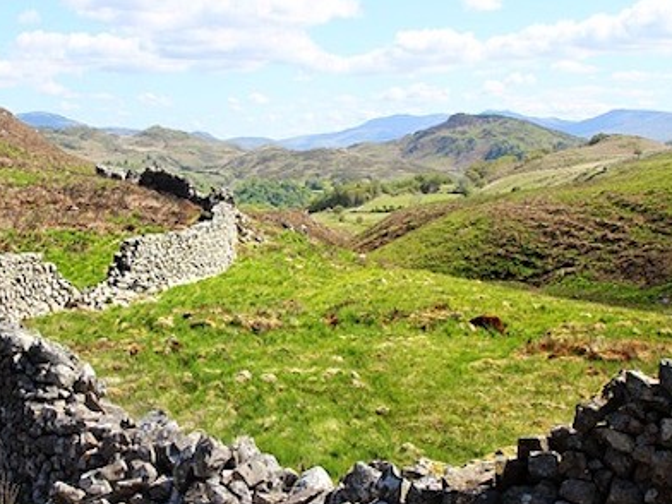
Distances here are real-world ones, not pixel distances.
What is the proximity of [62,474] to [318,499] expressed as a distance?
5.26 metres

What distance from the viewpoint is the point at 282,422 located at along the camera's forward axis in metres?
18.8

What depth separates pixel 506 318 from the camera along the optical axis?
30613 mm

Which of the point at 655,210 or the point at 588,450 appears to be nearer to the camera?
the point at 588,450

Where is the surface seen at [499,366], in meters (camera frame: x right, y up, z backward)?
(5.27, -3.71, -24.86)

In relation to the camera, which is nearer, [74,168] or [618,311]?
[618,311]

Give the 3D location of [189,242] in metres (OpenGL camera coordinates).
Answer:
(-7.54, 0.48, -38.22)

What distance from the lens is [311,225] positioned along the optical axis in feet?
260

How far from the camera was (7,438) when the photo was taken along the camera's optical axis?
1550 centimetres

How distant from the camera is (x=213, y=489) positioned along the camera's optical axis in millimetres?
11354

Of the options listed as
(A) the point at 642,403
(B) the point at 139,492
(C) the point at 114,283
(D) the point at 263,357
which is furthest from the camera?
(C) the point at 114,283

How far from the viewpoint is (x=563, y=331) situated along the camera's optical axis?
28745mm

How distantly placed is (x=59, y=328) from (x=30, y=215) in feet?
65.2

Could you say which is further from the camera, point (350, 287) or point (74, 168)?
point (74, 168)

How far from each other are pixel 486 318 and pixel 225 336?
10.5 meters

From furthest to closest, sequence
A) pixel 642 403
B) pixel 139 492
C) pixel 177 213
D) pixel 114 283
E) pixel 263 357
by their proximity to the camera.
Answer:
1. pixel 177 213
2. pixel 114 283
3. pixel 263 357
4. pixel 139 492
5. pixel 642 403

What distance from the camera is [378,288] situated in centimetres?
3601

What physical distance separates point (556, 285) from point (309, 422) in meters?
53.0

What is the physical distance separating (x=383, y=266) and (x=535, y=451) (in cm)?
4259

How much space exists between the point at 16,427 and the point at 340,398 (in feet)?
29.5

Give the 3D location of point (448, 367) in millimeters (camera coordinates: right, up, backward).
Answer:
(3578, -3726, -24490)

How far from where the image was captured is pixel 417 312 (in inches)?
1212

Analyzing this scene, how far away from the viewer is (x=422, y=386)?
22569 mm
